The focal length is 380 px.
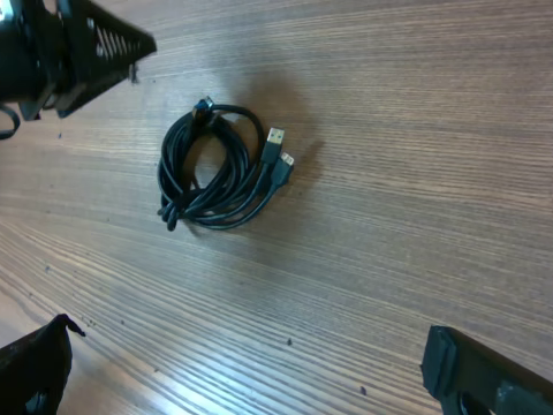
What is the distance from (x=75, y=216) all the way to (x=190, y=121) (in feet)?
0.771

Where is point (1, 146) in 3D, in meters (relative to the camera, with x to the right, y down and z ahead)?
(-0.460, -0.101, 0.593)

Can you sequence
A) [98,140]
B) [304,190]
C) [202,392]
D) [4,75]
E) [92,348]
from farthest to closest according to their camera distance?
[98,140] → [92,348] → [202,392] → [304,190] → [4,75]

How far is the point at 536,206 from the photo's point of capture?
254mm

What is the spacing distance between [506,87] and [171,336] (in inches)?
14.42

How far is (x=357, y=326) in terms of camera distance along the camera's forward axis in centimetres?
29.8

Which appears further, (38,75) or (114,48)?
(114,48)

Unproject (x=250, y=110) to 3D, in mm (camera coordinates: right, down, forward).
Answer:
(-26, -96, 367)

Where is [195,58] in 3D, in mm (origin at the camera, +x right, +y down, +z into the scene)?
(-91, -166, 409)

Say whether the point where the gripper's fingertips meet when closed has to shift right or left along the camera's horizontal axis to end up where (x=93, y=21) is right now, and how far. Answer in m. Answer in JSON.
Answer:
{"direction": "left", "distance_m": 0.129}

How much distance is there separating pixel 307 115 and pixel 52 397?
0.295 m

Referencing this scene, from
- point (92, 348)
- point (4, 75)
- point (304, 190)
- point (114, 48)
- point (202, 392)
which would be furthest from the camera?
point (92, 348)

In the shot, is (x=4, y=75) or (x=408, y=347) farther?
(x=408, y=347)

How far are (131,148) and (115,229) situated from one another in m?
0.101

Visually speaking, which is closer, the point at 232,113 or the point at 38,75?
the point at 38,75

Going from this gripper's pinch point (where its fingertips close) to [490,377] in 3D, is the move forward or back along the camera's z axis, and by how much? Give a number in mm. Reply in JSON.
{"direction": "back", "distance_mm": 20}

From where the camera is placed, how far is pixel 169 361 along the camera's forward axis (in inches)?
15.00

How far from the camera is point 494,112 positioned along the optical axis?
27.1 cm

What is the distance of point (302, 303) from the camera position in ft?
1.054

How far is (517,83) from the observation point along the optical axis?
10.47 inches

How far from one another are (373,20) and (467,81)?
0.312 feet

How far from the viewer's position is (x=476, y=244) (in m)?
0.267

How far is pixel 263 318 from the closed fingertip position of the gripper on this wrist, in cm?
25.1

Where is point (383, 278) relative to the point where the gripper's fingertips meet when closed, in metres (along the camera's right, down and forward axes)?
(0.088, 0.020, 0.199)

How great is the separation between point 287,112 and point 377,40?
0.312 ft

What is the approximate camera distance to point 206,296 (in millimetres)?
368

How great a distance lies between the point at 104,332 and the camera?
0.431 m
